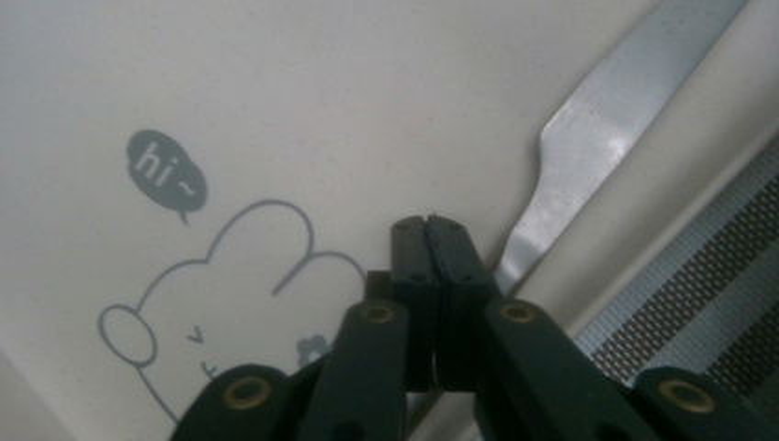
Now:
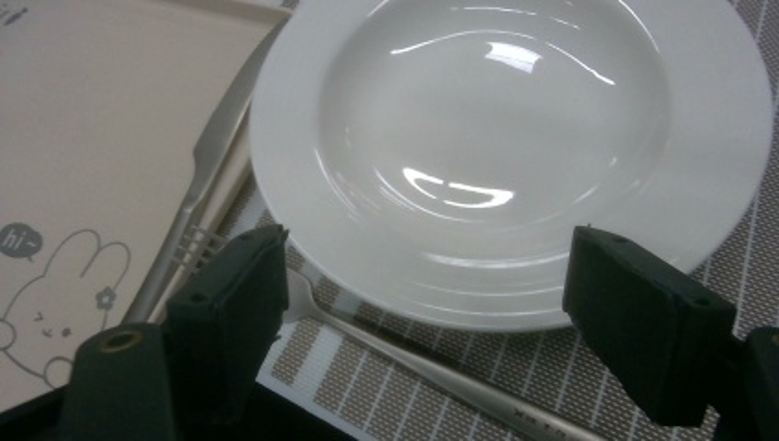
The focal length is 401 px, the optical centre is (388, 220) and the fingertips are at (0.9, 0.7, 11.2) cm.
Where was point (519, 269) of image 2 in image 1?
out of view
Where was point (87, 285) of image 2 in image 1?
[283, 316]
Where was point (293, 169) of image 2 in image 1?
out of view
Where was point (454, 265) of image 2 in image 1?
out of view
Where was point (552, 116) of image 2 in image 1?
out of view
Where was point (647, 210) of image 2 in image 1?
out of view
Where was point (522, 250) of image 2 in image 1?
out of view
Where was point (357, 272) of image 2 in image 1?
out of view
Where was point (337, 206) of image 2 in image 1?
out of view
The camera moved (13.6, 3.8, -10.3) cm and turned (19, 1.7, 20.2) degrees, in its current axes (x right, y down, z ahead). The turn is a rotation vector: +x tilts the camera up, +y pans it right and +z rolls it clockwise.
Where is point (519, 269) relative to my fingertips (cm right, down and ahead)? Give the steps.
Match in image 1: out of view, so can't triangulate
Estimated depth ≈ 14.6 cm
Right of the camera = (x − centre x) × depth / focal length = (519 − 388) × 14.6 / 401 = 4.8 cm
Down from the camera = (y − centre y) × depth / focal length = (269 − 220) × 14.6 / 401 = 1.8 cm
Offset = (right, down, depth) − fingertips = (4.8, 1.8, 14.6) − (0.9, 0.7, 11.2) = (3.9, 1.1, 3.4) cm
Would the fingertips close on that exact spot? no
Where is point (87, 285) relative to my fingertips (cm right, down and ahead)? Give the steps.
Match in image 1: (283, 316)
Lens distortion: small
Without the rotation = (283, 316) rotated by (-19, -1.7, -20.2) degrees = (324, 515)
Shift in x = 324 − 87 = 237 px
Pixels from centre = 324 − 388 = -64 px
Depth = (focal length × move right − pixels from centre × move ahead) / shift = (401 × 13.6 − (-64) × (-10.3)) / 237 = (5453.6 − 659.2) / 237 = 4794.4 / 237 = 20.2 cm
Right of the camera ≈ -15.4 cm
Down from the camera ≈ 3.3 cm
Offset = (right, down, depth) − fingertips = (-15.4, 3.3, 20.2) − (0.9, 0.7, 11.2) = (-16.3, 2.6, 9.0) cm
Would the fingertips close on that exact spot? no
